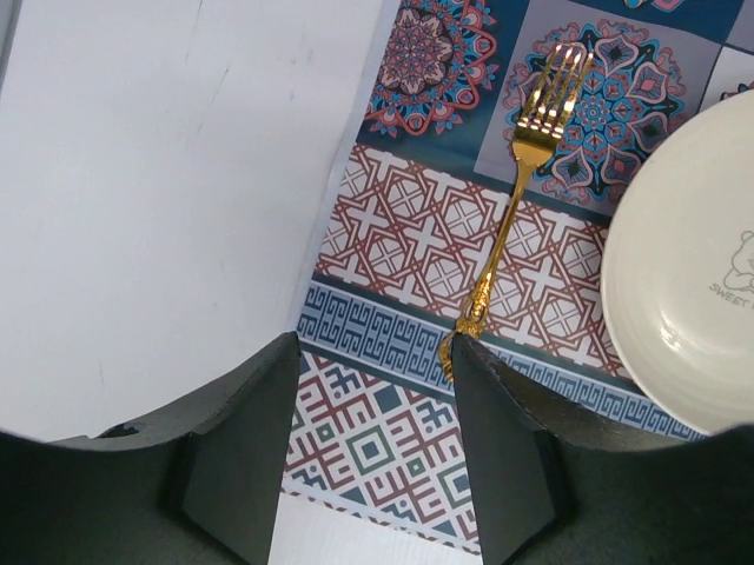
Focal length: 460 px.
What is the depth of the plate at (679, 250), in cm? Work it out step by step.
Physical span ~ 15.8 cm
Edges: (677, 132), (677, 418)
Apparent span = 418 - 132 = 286 px
Depth = focal length * physical span / apparent span = 460 * 15.8 / 286 = 25.4 cm
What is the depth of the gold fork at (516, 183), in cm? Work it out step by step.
Physical span ~ 20.9 cm
Edges: (441, 368), (573, 46)
Apparent span = sqrt((573 - 441)**2 + (368 - 46)**2) = 348 px
Depth = focal length * physical span / apparent span = 460 * 20.9 / 348 = 27.6 cm
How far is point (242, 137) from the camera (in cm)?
29.3
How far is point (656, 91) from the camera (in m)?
0.272
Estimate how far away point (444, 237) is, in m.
0.286
